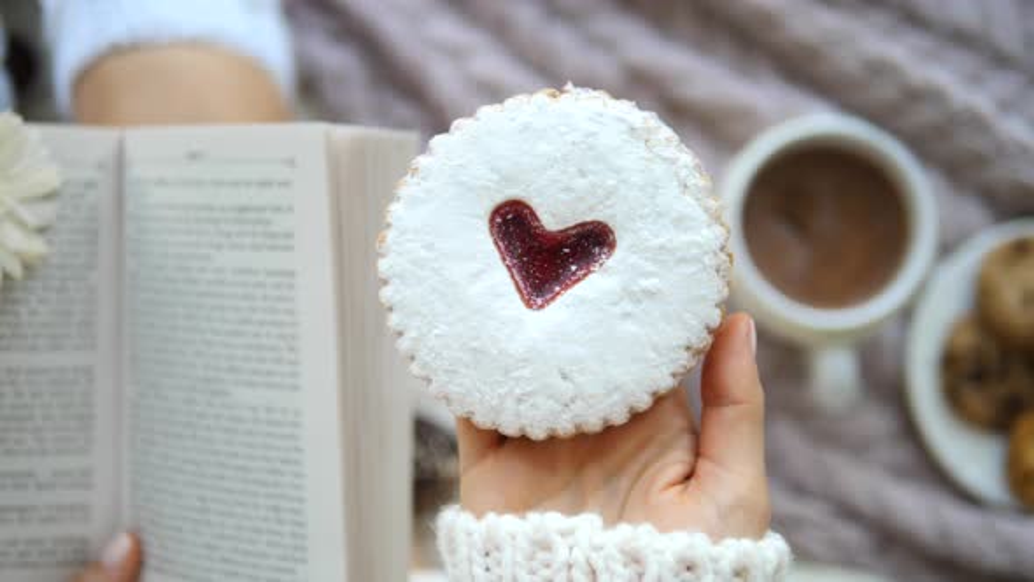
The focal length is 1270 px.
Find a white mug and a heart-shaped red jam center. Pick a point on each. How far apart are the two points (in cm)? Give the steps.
White mug: pixel (850, 319), depth ≈ 50.9 cm
Heart-shaped red jam center: pixel (547, 251), depth ≈ 37.6 cm
Gap across the image ≈ 12.7 cm
Depth gap = 50.9 - 37.6 = 13.3 cm
Distance = √(gap across the image² + depth gap²) = √(12.7² + 13.3²) = 18.4 cm
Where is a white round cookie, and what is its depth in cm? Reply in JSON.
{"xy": [589, 316], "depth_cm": 36.7}
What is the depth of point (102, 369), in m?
0.47
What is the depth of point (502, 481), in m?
0.39
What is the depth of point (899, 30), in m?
0.58
